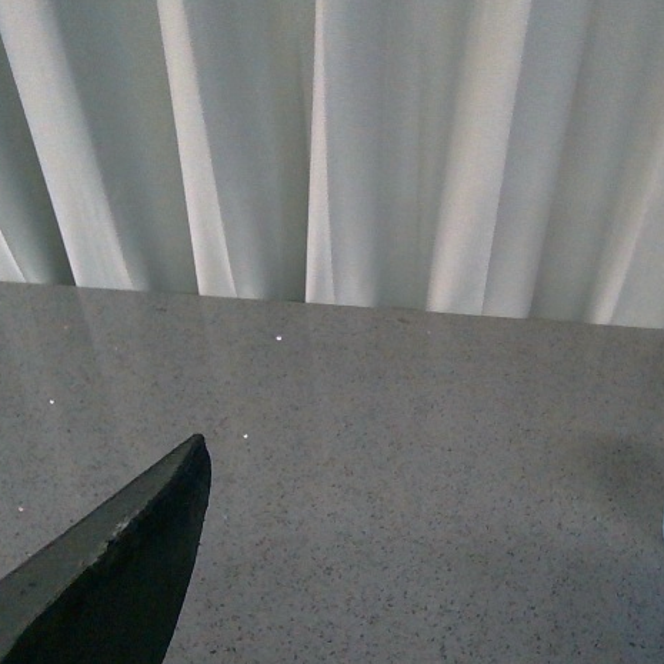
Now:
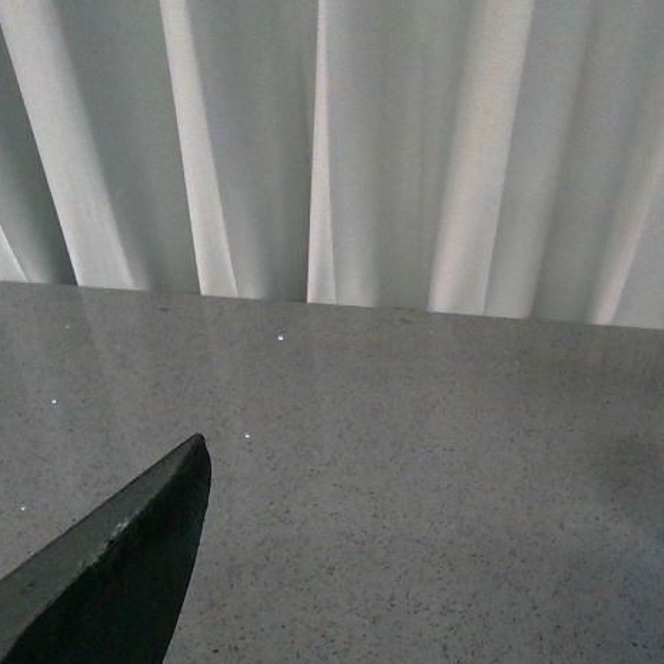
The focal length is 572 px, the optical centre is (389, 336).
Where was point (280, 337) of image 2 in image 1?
[278, 338]
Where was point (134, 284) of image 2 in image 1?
[133, 285]
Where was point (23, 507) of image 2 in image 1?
[21, 508]
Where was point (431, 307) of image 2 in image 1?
[430, 307]
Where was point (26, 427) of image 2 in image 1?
[24, 428]
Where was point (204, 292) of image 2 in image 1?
[203, 292]
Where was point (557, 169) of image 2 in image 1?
[555, 168]
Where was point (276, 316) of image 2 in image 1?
[274, 316]
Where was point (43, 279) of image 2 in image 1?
[41, 279]
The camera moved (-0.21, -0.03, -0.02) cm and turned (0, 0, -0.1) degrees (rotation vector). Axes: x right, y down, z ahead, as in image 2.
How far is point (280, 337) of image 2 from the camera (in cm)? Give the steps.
Same point in image 1: (278, 338)
Lens distortion: small
Without the rotation = (278, 338) rotated by (0, 0, 0.1) degrees = (278, 338)
Disparity in x = 278 - 280 = -2 px, too small to triangulate
Estimated depth ≈ 62.8 cm
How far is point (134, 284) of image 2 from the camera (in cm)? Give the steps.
Same point in image 1: (133, 285)
Lens distortion: small
Without the rotation = (133, 285) rotated by (0, 0, 0.1) degrees = (133, 285)
Disparity in x = 133 - 134 = -1 px, too small to triangulate
Estimated depth ≈ 69.6 cm
